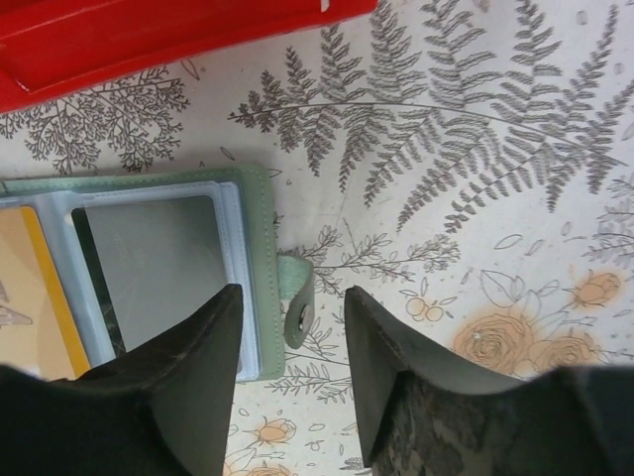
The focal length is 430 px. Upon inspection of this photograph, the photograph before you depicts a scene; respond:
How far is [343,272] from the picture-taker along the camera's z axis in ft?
0.625

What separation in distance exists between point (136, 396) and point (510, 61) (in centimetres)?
17.0

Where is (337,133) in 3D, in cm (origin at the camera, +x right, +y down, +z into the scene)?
(0.8, -4.0, 16.7)

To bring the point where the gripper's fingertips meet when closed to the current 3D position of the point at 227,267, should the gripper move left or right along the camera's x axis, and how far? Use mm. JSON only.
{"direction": "left", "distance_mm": 30}

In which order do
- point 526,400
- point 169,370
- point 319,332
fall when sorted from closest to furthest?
point 526,400 → point 169,370 → point 319,332

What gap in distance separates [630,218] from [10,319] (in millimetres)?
274

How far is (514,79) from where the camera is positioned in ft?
0.548

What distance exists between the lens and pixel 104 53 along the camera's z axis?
4.57 inches

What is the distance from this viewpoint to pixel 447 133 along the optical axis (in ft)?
0.565

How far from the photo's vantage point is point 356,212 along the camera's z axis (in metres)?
0.181

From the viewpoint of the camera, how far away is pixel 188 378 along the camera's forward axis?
74 millimetres

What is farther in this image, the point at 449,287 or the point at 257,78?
the point at 449,287

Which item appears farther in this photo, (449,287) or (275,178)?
(449,287)

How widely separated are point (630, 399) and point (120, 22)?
0.128 metres

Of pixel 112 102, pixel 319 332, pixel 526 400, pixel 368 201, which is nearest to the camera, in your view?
pixel 526 400

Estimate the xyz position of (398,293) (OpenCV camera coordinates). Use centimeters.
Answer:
(3.7, 2.5, 19.8)

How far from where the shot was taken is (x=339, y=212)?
7.08 inches

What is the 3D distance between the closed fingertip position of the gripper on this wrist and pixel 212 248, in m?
0.047

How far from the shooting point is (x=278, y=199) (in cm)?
17.5

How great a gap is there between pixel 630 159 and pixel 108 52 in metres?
0.202

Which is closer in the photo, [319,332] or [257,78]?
[257,78]

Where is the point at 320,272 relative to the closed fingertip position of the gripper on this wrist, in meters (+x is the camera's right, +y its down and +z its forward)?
(0.010, -0.005, 0.041)

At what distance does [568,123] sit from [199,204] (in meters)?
0.150

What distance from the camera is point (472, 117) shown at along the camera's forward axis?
17.1cm

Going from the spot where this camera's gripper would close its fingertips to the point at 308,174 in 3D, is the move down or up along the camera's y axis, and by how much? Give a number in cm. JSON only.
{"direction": "up", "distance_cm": 4.6}

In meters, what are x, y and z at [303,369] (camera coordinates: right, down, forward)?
(-0.007, 0.064, 0.209)

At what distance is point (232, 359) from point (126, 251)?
8.2 centimetres
